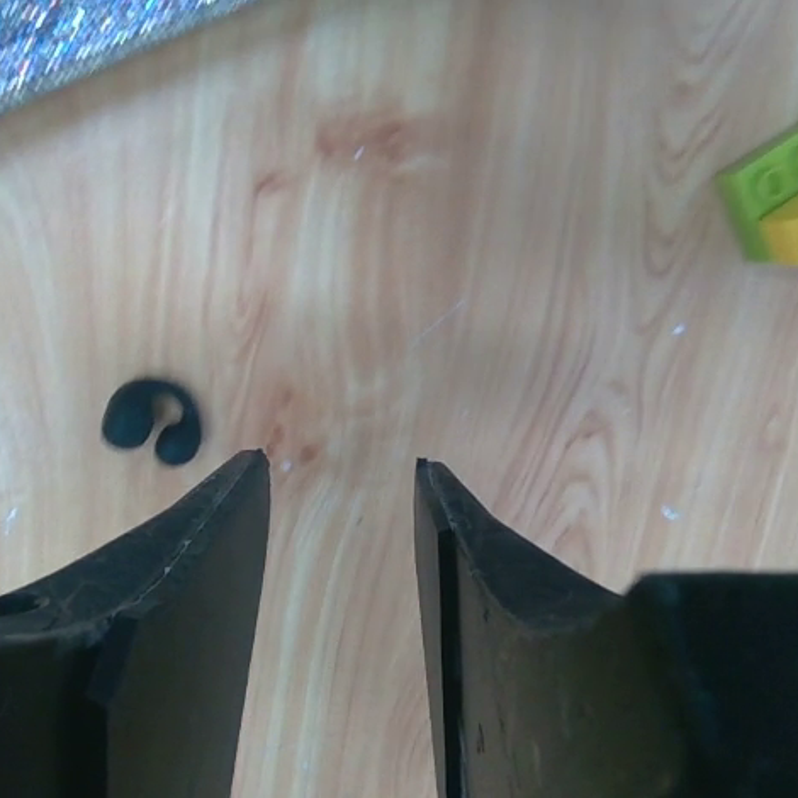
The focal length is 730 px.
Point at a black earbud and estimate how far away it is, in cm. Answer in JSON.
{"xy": [128, 425], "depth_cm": 19.8}
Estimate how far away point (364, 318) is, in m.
0.213
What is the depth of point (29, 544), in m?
0.205
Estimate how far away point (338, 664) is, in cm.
23.5
